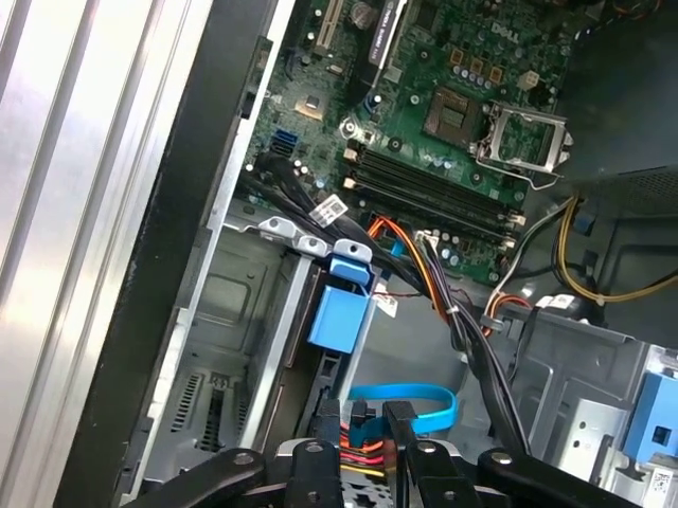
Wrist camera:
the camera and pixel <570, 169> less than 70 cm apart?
Yes
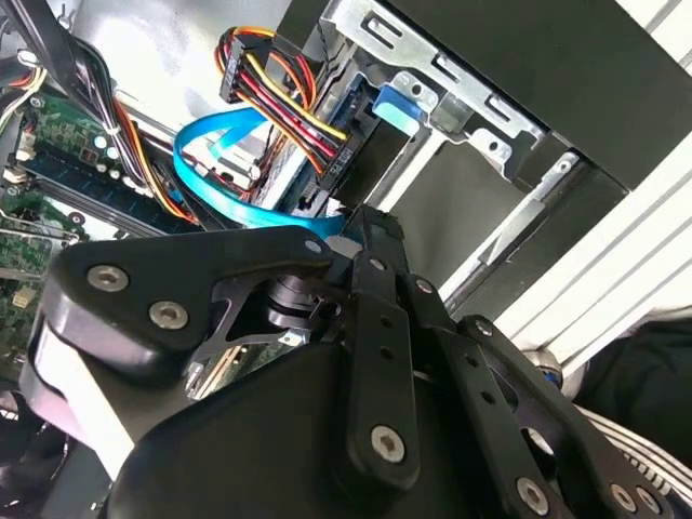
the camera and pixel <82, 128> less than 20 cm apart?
No
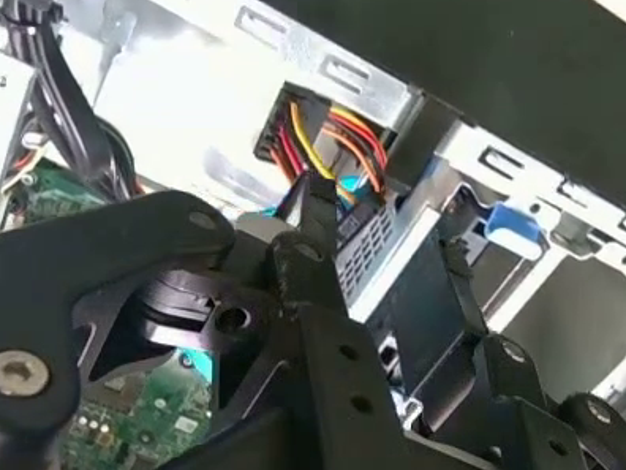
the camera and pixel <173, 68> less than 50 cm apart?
Yes
